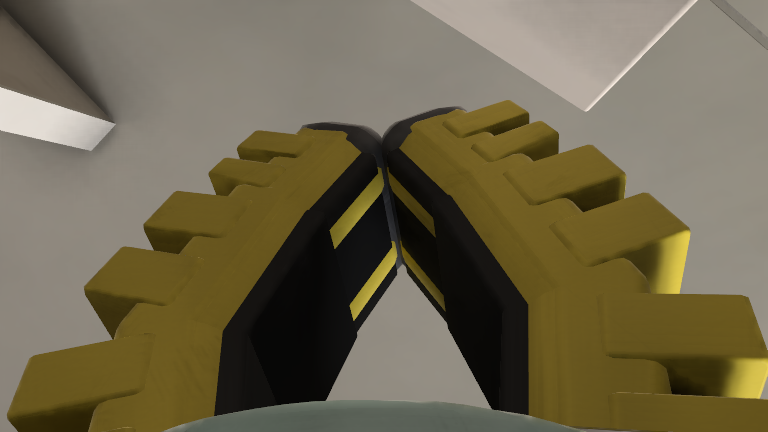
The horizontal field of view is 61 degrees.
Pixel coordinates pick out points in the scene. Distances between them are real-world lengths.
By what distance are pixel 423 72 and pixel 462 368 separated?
0.14 m

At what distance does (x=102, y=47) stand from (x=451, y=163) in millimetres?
273

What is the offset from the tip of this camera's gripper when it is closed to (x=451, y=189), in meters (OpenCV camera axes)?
(0.009, -0.004, -0.022)

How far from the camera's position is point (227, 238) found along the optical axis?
0.09 metres

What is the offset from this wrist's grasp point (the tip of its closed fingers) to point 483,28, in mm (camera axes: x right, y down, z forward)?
(24, -48, 49)

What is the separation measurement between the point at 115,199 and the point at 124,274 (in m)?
0.24

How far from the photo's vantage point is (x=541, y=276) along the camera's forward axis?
0.257ft

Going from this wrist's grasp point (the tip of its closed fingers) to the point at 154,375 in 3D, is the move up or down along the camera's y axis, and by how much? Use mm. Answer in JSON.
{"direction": "down", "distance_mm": 18}

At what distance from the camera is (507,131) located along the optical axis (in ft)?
0.34

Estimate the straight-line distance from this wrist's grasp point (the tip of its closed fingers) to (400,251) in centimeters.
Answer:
1.0

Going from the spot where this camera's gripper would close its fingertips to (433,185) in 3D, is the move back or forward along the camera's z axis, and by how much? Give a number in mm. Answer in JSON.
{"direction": "back", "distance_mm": 19}

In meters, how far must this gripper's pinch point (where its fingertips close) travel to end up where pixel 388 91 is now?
0.19

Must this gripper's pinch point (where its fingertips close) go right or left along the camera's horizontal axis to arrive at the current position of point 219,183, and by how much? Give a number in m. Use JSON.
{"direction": "left", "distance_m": 0.029}

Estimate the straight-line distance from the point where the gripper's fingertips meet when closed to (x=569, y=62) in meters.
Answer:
0.06

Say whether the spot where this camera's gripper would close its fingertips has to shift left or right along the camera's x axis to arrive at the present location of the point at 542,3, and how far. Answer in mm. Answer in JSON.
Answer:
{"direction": "right", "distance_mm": 30}

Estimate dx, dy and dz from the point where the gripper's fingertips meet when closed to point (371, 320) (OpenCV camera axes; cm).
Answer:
(-0.7, 4.8, 17.8)

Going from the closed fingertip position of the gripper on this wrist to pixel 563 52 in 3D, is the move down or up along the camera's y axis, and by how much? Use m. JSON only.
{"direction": "up", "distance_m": 0.037}

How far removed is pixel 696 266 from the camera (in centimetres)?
27.9

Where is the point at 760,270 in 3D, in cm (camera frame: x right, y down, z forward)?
(16.0, 2.3, 27.6)

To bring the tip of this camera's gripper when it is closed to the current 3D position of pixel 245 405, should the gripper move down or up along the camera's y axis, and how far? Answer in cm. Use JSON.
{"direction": "down", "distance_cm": 2.1}
